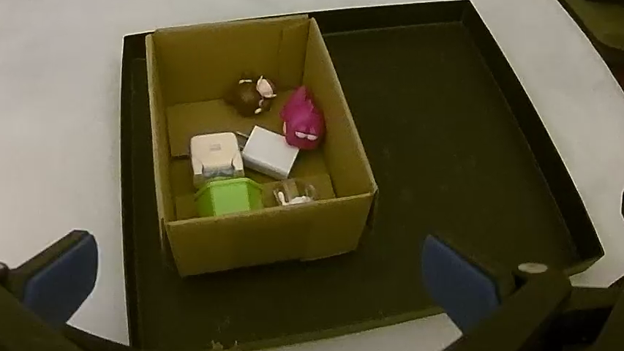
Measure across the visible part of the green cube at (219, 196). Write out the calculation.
Actual span ≈ 4.9 cm
Endpoints: (196, 198), (262, 193)
Span in pixels = √((262 − 196)² + (198 − 193)²) = 66 px
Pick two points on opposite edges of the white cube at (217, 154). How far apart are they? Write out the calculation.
Actual span ≈ 4.0 cm
Endpoints: (190, 156), (241, 153)
Span in pixels = √((241 − 190)² + (156 − 153)²) = 51 px
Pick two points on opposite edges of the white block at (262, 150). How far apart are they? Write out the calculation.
Actual span ≈ 4.3 cm
Endpoints: (246, 143), (293, 163)
Span in pixels = √((293 − 246)² + (163 − 143)²) = 51 px
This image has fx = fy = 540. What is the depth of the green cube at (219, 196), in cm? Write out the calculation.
Depth = focal length × actual span / span in pixels = 540 × 4.9 / 66 = 40.1 cm
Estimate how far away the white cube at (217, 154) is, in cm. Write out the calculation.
Depth = focal length × actual span / span in pixels = 540 × 4.0 / 51 = 42.4 cm
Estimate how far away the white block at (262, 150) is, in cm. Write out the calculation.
Depth = focal length × actual span / span in pixels = 540 × 4.3 / 51 = 45.5 cm
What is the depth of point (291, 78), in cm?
50.8
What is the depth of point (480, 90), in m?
0.53
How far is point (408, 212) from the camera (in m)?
0.44
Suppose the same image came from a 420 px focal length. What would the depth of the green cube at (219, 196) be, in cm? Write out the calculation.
Depth = focal length × actual span / span in pixels = 420 × 4.9 / 66 = 31.2 cm
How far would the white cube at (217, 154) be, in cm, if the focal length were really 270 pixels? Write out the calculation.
Depth = focal length × actual span / span in pixels = 270 × 4.0 / 51 = 21.2 cm
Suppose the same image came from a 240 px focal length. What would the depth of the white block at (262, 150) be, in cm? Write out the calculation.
Depth = focal length × actual span / span in pixels = 240 × 4.3 / 51 = 20.2 cm
